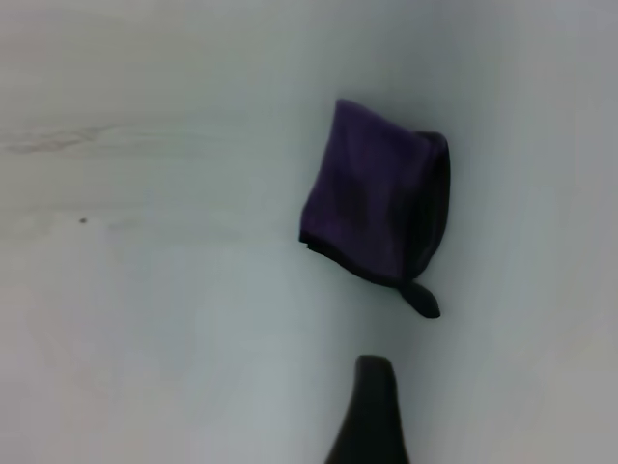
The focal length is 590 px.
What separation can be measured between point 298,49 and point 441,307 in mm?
223

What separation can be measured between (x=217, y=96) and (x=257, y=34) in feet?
0.171

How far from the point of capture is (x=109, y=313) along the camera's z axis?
456 millimetres

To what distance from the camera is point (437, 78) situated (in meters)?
0.430

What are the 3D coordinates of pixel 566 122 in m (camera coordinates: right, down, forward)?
(0.193, -0.085, 0.436)

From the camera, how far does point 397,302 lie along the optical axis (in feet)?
1.500

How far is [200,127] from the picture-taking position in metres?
0.435

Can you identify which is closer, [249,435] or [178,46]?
[178,46]

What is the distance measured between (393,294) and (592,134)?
188 millimetres

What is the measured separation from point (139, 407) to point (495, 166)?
13.08 inches

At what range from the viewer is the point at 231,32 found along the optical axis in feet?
1.387

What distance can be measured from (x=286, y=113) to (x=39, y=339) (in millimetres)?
258

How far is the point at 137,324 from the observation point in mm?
458

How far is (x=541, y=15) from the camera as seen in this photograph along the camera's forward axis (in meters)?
0.423

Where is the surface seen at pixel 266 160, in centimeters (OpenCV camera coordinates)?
(-2.8, -5.7, 43.9)

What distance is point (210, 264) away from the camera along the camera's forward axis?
451mm

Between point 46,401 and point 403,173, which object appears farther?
point 46,401

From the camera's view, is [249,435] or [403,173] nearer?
[403,173]

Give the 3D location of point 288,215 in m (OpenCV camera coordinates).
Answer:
(-0.012, -0.017, 0.446)

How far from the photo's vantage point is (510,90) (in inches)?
17.01

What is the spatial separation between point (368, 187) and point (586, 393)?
24.4 cm
